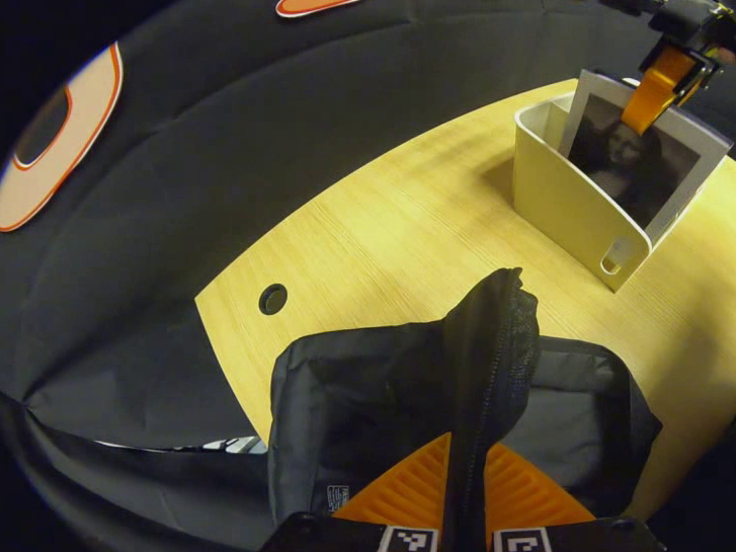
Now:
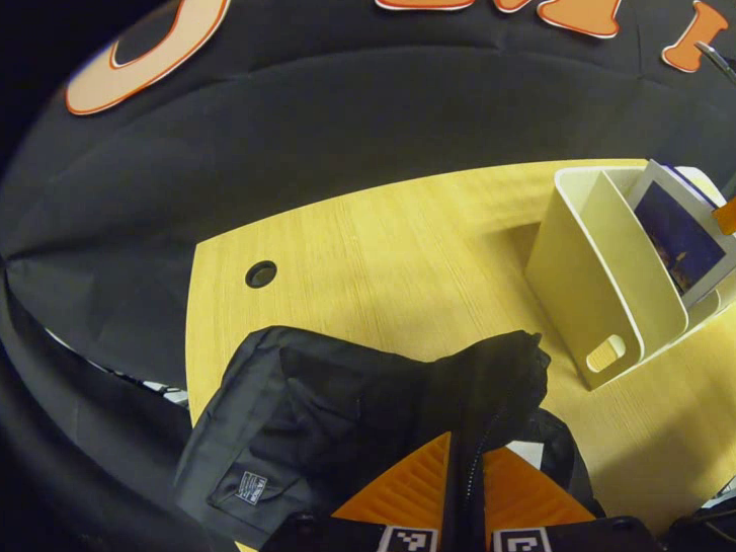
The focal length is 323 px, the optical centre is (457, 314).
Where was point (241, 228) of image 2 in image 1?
[231, 265]
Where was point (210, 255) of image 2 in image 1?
[213, 302]
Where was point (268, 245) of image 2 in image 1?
[266, 270]
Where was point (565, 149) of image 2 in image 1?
[502, 89]
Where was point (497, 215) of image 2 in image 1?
[467, 165]
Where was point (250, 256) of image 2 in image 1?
[253, 287]
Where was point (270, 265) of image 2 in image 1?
[278, 287]
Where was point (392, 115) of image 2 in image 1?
[331, 110]
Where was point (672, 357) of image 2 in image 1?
[673, 242]
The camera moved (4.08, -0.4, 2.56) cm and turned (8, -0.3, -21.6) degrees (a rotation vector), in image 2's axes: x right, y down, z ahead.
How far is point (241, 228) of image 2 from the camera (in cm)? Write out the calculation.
Same point in image 1: (231, 265)
Lens distortion: too large to triangulate
Depth by eye: about 48.7 cm
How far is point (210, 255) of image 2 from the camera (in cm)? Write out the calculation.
Same point in image 1: (213, 302)
Lens distortion: too large to triangulate
Depth by eye: about 46.5 cm
